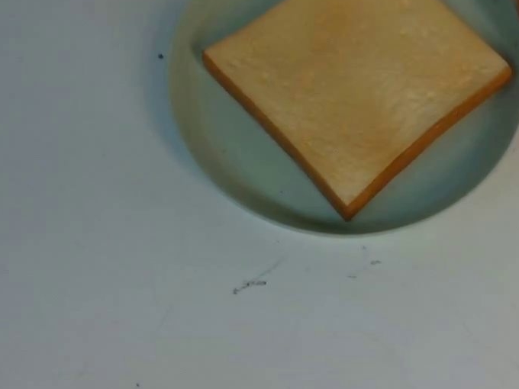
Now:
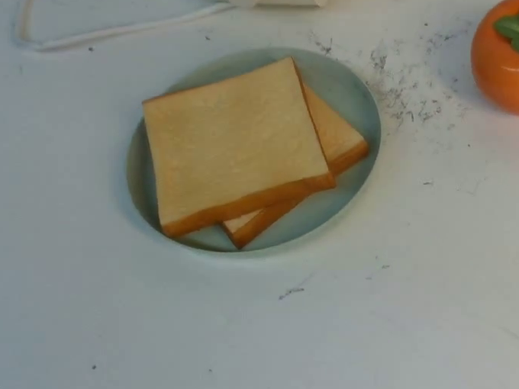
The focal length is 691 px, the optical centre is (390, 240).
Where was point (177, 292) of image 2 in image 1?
[95, 264]
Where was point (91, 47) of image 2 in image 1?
out of view
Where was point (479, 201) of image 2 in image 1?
[503, 181]
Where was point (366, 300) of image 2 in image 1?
[348, 306]
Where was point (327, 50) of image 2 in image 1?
out of view
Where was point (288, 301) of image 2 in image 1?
[245, 295]
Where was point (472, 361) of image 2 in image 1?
out of view
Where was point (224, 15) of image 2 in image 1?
out of view
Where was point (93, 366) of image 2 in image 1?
out of view
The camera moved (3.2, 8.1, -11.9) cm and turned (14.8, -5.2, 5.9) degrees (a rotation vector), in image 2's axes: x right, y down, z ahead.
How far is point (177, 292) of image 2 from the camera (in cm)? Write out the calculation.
Same point in image 1: (95, 264)
Lens distortion: small
Corrected for the turn = (95, 264) rotated by (-14.8, 5.2, -5.9) degrees = (168, 472)
Parallax in y = 472 - 292 = 180 px
Pixels from centre = 472 - 240 = 232 px
Depth = (focal length * move down - pixels from centre * move ahead) / parallax = (691 * 8.1 - 232 * (-11.9)) / 180 = (5597.1 - (-2760.8)) / 180 = 8357.9 / 180 = 46.4 cm
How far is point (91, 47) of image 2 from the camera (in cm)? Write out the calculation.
Same point in image 1: out of view, so can't triangulate
Estimated depth ~ 60.4 cm
